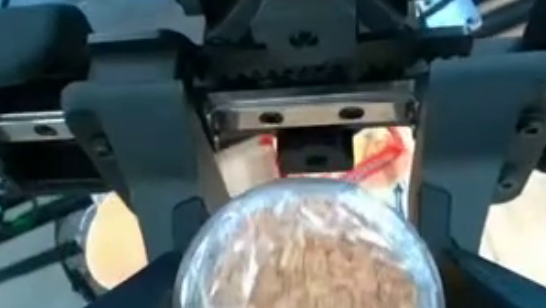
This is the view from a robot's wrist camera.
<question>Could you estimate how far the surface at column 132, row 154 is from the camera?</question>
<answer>0.128 m.</answer>
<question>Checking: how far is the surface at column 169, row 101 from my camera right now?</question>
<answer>0.126 m.</answer>
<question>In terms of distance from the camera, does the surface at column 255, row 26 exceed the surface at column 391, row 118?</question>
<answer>No.</answer>
